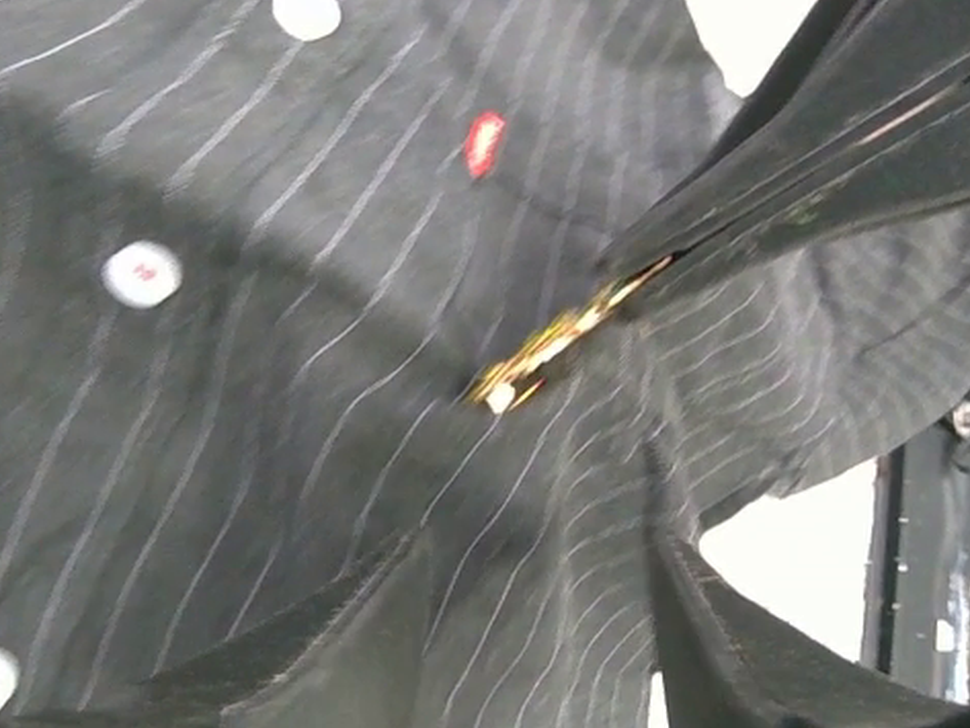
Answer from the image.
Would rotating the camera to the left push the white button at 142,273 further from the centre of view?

No

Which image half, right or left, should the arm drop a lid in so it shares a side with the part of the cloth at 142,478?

Left

